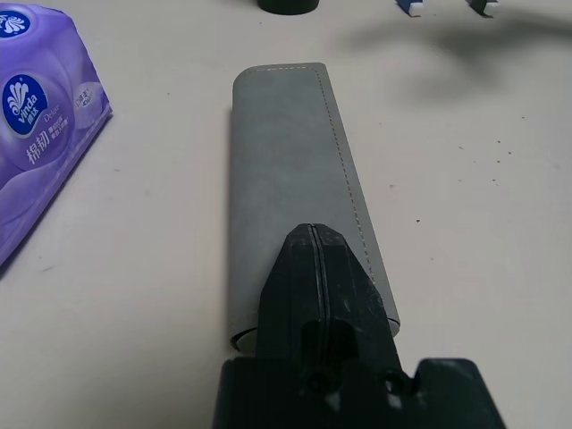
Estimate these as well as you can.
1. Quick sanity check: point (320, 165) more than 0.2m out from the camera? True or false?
False
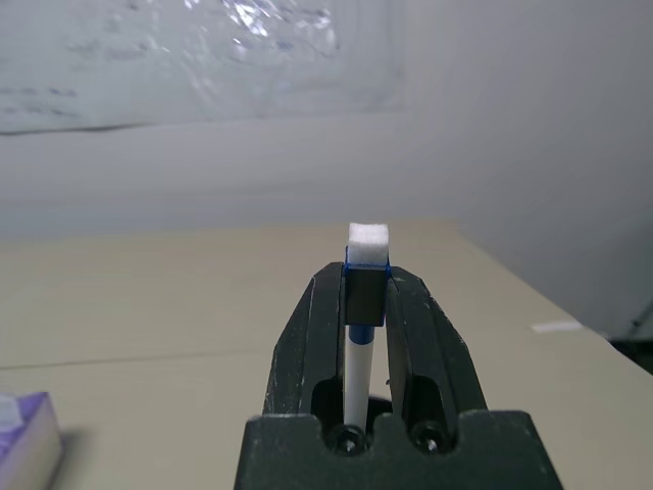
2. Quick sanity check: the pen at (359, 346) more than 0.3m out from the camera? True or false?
False
